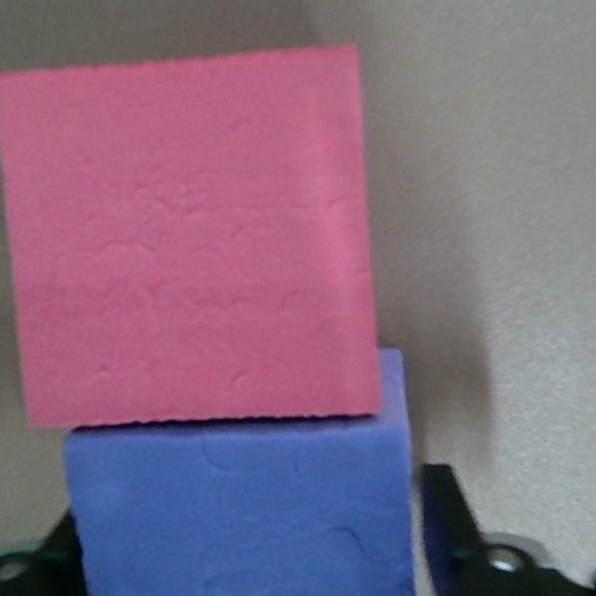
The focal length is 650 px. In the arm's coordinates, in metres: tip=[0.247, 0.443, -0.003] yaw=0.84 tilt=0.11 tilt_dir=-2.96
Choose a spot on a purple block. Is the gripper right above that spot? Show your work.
Purple block: at (241, 533)
Going straight down, the gripper lands at: (276, 486)
Gap right in the picture ≈ 0.002 m
Gap up in the picture ≈ 0.013 m, ignoring height (the point only appears below the landing spot because of the viewpoint)
Picture right, in the arm's axes = (cos(yaw), sin(yaw)) = (cos(0.84), sin(0.84)) = (0.667, 0.745)
Picture up, in the arm's axes = (-sin(yaw), cos(yaw)) = (-0.745, 0.667)
Move = gap right × picture right + gap up × picture up = 0.002 × (0.667, 0.745) + 0.013 × (-0.745, 0.667) = (-0.008, 0.010) m
Goal = tip + move = (0.247, 0.443) + (-0.008, 0.010) = (0.239, 0.453) m
Distance to move = √((-0.008)² + 0.010²) = 0.013 m
Lined up (within 0.02 m)? 0.013 < 0.02, so yes
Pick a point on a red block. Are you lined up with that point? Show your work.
Red block: at (191, 230)
Going straight down, the gripper lands at: (276, 486)
Gap right in the picture ≈ -0.006 m
Gap up in the picture ≈ 0.066 m
Picture right, in the arm's axes = (cos(yaw), sin(yaw)) = (cos(0.84), sin(0.84)) = (0.667, 0.745)
Picture up, in the arm's axes = (-sin(yaw), cos(yaw)) = (-0.745, 0.667)
Move = gap right × picture right + gap up × picture up = -0.006 × (0.667, 0.745) + 0.066 × (-0.745, 0.667) = (-0.053, 0.040) m
Goal = tip + move = (0.247, 0.443) + (-0.053, 0.040) = (0.194, 0.483) m
Distance to move = √((-0.053)² + 0.040²) = 0.066 m
Lined up (within 0.02 m)? 0.066 ≥ 0.02, so no
